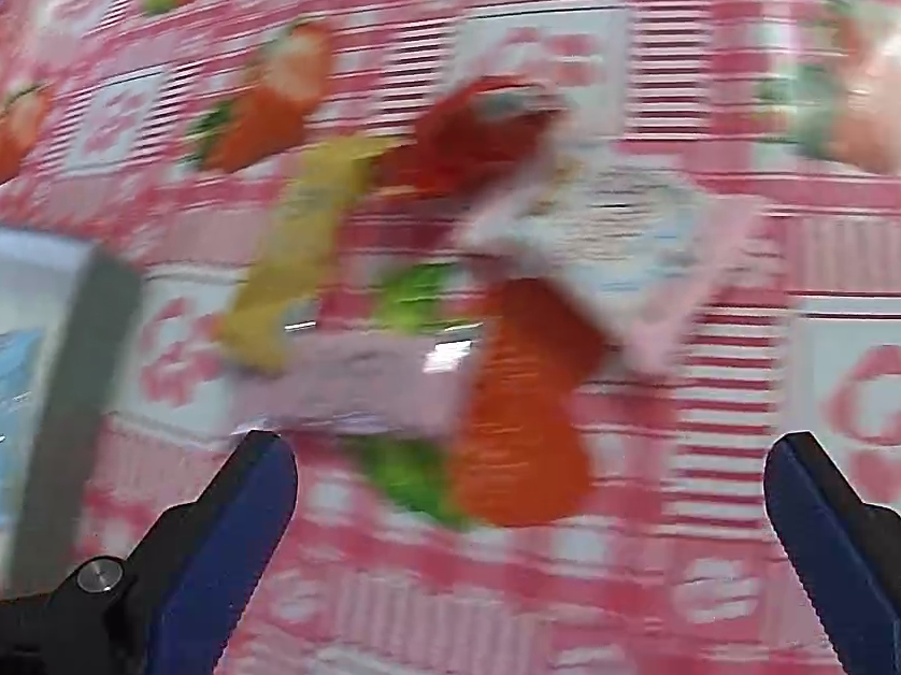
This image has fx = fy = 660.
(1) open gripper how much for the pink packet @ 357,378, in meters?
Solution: 0.032 m
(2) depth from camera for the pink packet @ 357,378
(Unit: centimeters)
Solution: 19.1 cm
